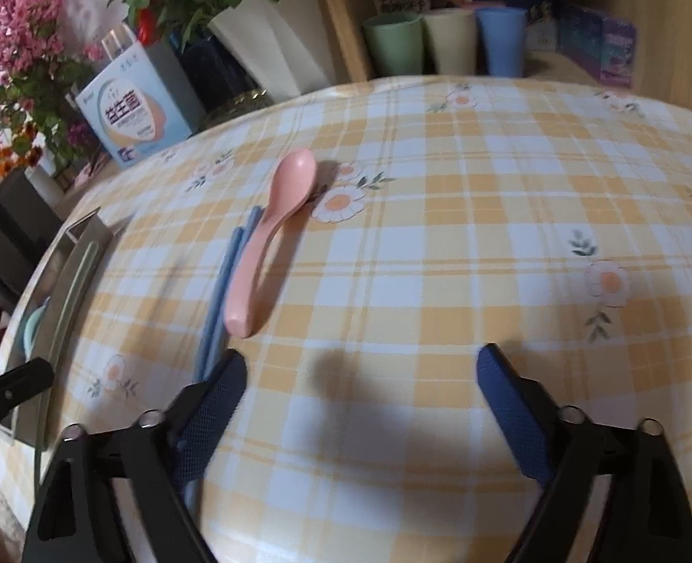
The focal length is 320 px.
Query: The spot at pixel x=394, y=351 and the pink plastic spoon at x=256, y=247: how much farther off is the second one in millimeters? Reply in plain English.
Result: Estimated 40 millimetres.
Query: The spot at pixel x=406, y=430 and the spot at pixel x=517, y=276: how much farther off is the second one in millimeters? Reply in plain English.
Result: Estimated 25 millimetres.
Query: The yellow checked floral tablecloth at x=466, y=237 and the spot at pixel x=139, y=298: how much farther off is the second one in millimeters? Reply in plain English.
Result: Estimated 55 millimetres.
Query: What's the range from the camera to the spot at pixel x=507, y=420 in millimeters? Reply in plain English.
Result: Its depth is about 83 millimetres.
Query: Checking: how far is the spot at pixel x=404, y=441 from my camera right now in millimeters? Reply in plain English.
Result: It's 117 millimetres away.
